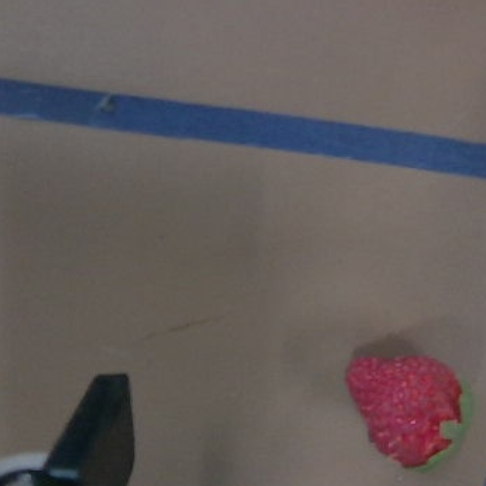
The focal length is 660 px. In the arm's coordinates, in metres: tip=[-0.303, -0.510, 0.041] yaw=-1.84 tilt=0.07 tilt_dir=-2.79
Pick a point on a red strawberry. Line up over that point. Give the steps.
Red strawberry: pixel (404, 394)
Where the gripper would land: (314, 325)
Error right in the image ≈ 0.023 m
Error up in the image ≈ -0.012 m
Image right, in the arm's axes = (cos(yaw), sin(yaw)) = (cos(-1.84), sin(-1.84)) = (-0.266, -0.964)
Image up, in the arm's axes = (-sin(yaw), cos(yaw)) = (0.964, -0.266)
Move = error right · image right + error up · image up = 0.023 · (-0.266, -0.964) + (-0.012) · (0.964, -0.266) = (-0.018, -0.019) m
New position = tip + move = (-0.303, -0.510) + (-0.018, -0.019) = (-0.321, -0.529) m
Length of the move = √((-0.018)² + (-0.019)²) = 0.026 m
Lined up to begin with (within 0.02 m)? 0.026 ≥ 0.02, so no
